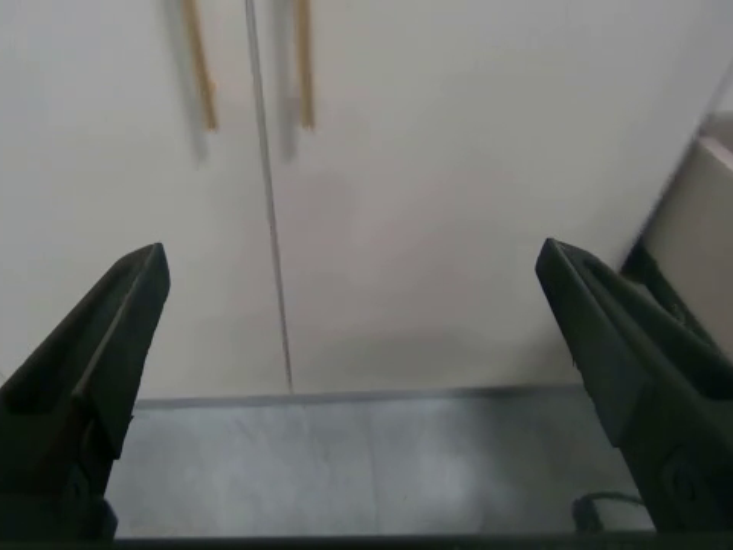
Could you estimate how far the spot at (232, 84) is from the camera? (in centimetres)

38.4 cm

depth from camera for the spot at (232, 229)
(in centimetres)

48.2 cm

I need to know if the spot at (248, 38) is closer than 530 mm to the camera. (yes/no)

yes

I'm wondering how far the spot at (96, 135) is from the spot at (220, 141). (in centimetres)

10.4 cm

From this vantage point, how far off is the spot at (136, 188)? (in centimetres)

43.9 cm

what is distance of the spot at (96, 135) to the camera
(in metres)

0.401 m

